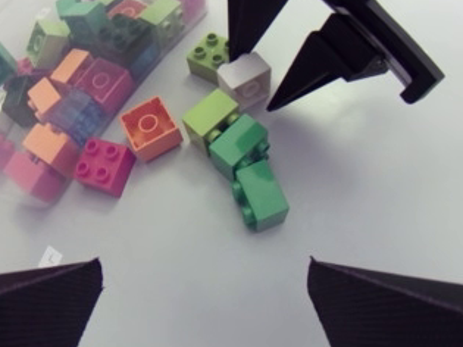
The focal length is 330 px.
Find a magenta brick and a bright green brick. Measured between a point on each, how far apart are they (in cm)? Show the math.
Magenta brick: at (105, 163), depth: about 21.4 cm
Bright green brick: at (212, 113), depth: about 20.0 cm
Offset across the image: about 7.6 cm
Depth offset = 21.4 - 20.0 = 1.4 cm
Straight-line distance = sqrt(offset across the image^2 + depth offset^2) = sqrt(7.6^2 + 1.4^2) = 7.7 cm
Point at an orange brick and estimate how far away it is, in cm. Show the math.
Pixel: (153, 134)
Opposite edges: (129, 140), (171, 118)
Span in the image = sqrt((171 - 129)^2 + (140 - 118)^2) = 47 px
Real span: about 3.2 cm
Distance = focal length * real span / span in the image = 330 * 3.2 / 47 = 22.5 cm
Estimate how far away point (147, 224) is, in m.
0.215
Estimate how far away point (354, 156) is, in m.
0.210
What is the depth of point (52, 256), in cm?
21.6
